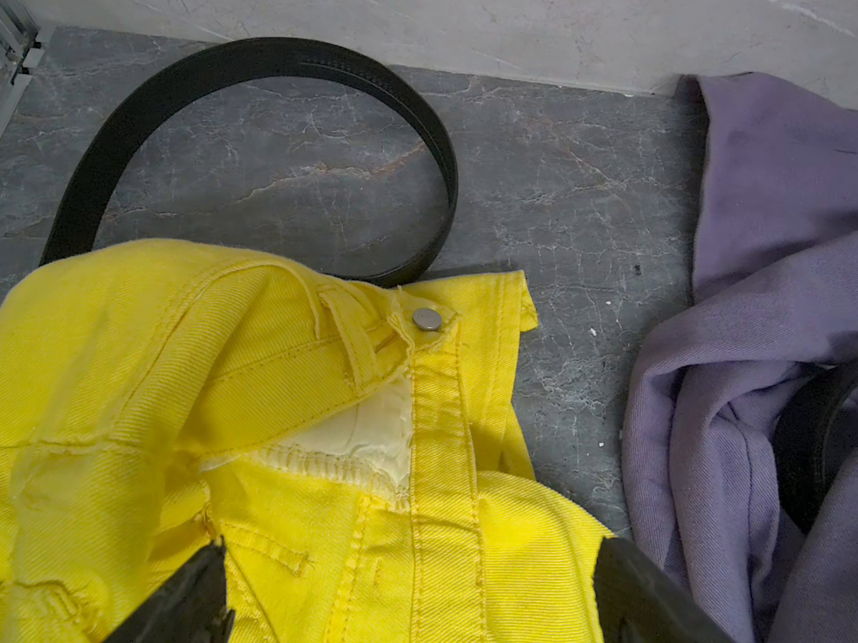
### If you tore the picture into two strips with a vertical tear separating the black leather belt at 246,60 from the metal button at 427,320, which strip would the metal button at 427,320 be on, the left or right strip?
right

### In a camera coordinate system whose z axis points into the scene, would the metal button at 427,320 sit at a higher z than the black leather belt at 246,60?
no

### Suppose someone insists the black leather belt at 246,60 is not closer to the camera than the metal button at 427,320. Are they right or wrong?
right

